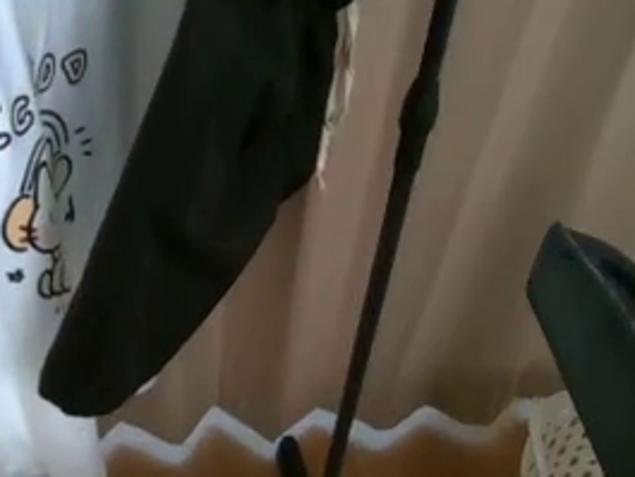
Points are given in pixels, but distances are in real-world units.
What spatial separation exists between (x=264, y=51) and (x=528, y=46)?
1.885ft

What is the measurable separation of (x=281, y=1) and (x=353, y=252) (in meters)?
0.659

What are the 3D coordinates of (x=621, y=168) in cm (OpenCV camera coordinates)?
(45.2, -10.4, 128.6)

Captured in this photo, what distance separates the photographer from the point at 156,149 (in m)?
0.589

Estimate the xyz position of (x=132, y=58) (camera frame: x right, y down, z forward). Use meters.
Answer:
(-0.187, -0.181, 0.775)

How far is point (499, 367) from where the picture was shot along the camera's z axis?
154.5 cm

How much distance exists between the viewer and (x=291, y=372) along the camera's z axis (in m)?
1.387

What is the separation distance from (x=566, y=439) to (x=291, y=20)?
0.987 m

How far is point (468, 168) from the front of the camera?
3.970 ft

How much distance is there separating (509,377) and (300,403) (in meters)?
0.411

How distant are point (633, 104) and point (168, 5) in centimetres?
73.7

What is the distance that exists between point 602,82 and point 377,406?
0.705 metres

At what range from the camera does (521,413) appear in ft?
5.466

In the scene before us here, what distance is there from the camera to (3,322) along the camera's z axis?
70.2 cm

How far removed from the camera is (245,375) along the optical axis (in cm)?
142.4

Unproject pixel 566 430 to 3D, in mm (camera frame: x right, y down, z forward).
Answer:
(403, 319, 1357)

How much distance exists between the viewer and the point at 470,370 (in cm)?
153.7

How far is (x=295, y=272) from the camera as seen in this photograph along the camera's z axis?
1.233 meters
